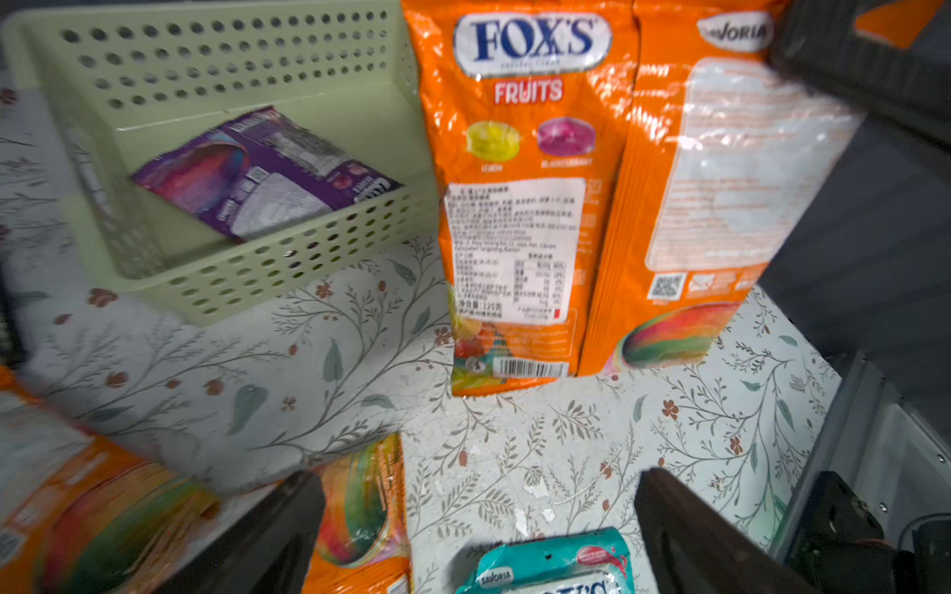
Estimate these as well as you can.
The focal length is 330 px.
Exercise: find the lateral displacement from the fingertips to the orange candy bag at pixel (526,69). Measure in cm. Answer in JSON. Use signs: + is left.
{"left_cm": -1.5}
How far does the basket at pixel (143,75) sit to either side of the jaws? Measure in cm. Answer in JSON. Use signs: + is left.
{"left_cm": 26.8}
Sideways and up-down adjustment to point the claw at the teal bag at pixel (582,564)? Measure in cm. Answer in JSON. Positive means left and down.
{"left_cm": -7.7, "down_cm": 17.9}
Is the gap between the fingertips and the purple candy bag at pixel (259,176) smaller than 12 centimeters? Answer in JSON.
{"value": false}
I want to know how far the teal bag at pixel (582,564) is from the camera. Measure in cm. Answer in JSON.
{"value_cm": 23.7}
What is the remaining forward travel for the fingers to reach the basket? Measure in cm. Answer in JSON.
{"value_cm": 25.3}
After a 10 centimeters push forward along its pointing axis, is the end effector still shy of the orange candy bag at pixel (526,69)? Answer in JSON.
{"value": false}
